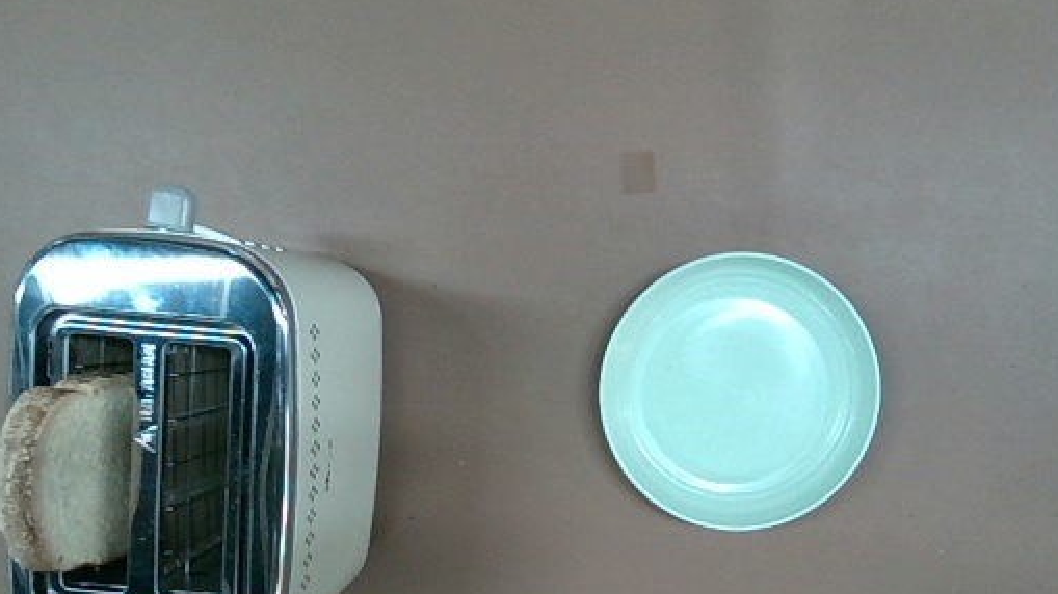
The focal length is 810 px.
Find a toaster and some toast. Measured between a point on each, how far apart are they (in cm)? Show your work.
Toaster: at (319, 447), depth ≈ 46.4 cm
Toast: at (63, 476), depth ≈ 40.1 cm
Offset in the image plane ≈ 10.8 cm
Depth offset = 46.4 - 40.1 = 6.3 cm
Straight-line distance = sqrt(offset in the image plane^2 + depth offset^2) = sqrt(10.8^2 + 6.3^2) = 12.5 cm
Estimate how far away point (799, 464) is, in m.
0.590
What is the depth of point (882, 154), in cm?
57.8
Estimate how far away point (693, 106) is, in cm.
57.8
